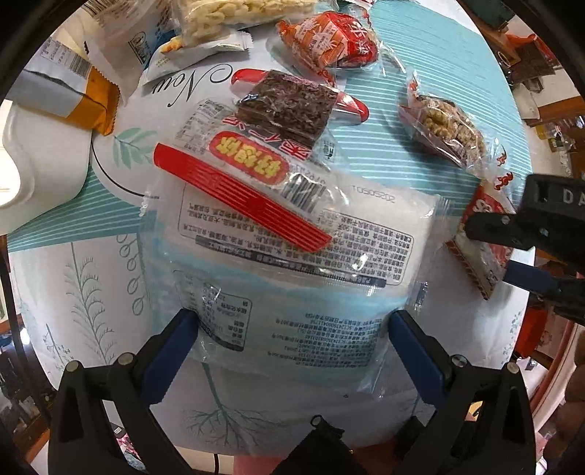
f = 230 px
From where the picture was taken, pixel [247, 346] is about 9.6 cm away.
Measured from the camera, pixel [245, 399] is 12.2 cm away.
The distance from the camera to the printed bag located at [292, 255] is 8.6 cm.
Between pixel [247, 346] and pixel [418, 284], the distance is 9.9 cm.
